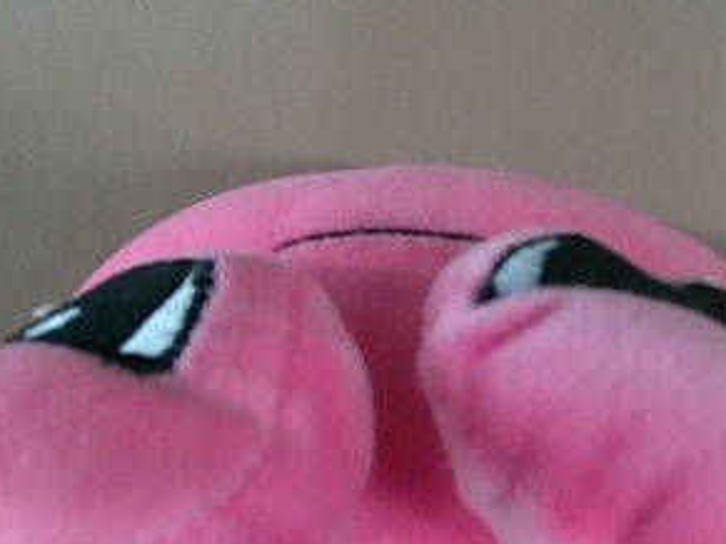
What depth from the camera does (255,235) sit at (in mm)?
198

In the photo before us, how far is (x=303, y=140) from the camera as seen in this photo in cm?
26.2

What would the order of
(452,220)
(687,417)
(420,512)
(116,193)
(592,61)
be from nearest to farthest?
(687,417)
(420,512)
(452,220)
(592,61)
(116,193)

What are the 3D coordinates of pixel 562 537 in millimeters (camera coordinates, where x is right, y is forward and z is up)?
(21, 100, -28)

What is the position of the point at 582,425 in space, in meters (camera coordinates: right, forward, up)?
(0.023, 0.101, -0.016)

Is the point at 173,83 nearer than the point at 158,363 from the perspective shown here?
No

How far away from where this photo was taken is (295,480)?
10.7 centimetres

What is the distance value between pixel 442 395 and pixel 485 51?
159mm

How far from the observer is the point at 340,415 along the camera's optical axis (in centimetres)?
11.5

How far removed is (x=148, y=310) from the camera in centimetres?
12.0

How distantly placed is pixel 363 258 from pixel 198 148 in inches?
4.32

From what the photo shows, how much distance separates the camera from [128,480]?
0.330 ft

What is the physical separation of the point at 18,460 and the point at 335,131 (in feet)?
0.567

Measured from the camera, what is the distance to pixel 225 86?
262mm

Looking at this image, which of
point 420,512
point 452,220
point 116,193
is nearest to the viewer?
point 420,512

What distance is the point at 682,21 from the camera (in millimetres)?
244

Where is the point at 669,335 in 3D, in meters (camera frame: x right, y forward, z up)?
(0.035, 0.106, -0.007)

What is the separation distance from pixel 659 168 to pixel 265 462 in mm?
179

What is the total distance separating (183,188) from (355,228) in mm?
107

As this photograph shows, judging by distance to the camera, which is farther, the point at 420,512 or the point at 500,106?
the point at 500,106

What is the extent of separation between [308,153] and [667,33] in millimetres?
100

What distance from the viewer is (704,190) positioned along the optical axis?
9.94 inches

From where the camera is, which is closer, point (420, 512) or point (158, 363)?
point (158, 363)
